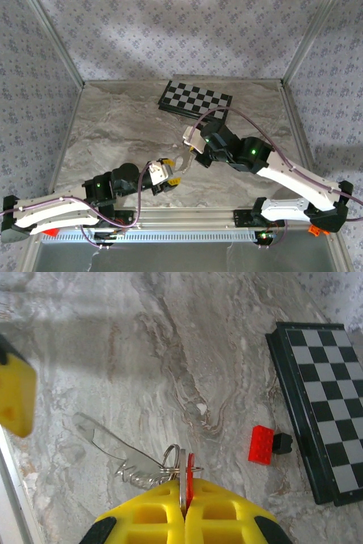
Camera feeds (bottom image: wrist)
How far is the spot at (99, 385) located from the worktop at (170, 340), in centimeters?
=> That's roughly 16.0 centimeters.
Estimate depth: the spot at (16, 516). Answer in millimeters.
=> 288 millimeters.
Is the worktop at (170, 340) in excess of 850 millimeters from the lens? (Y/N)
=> N
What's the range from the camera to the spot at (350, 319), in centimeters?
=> 53.0 centimeters from the camera.
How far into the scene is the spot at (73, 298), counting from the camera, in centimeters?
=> About 41.0 centimeters from the camera.
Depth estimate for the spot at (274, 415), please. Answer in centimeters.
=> Around 42.6 centimeters.
